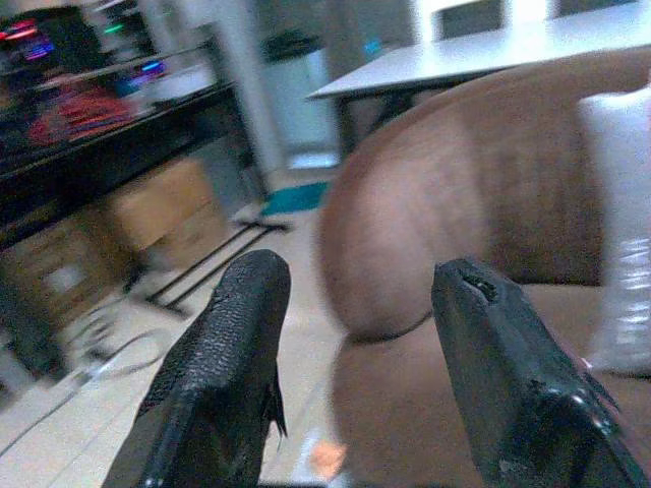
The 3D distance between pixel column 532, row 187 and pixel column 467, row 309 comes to 72.2 centimetres.
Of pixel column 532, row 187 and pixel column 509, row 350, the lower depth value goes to pixel column 509, row 350.
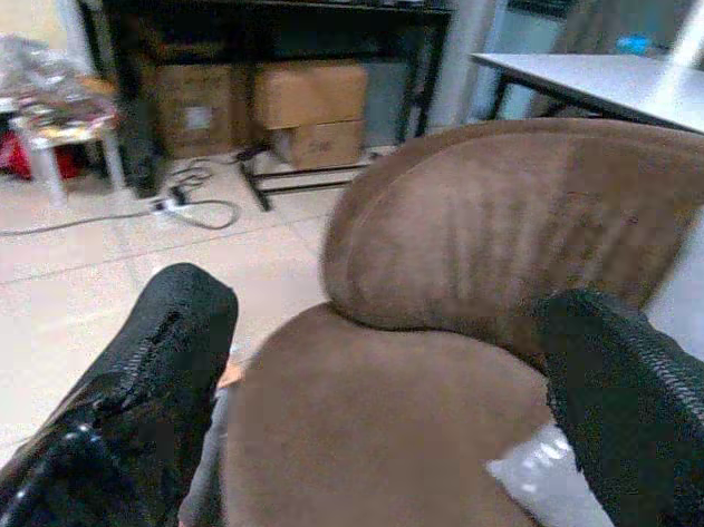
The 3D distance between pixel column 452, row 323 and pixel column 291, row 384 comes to 29.2 centimetres.
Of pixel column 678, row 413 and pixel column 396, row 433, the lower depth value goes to pixel column 678, row 413.
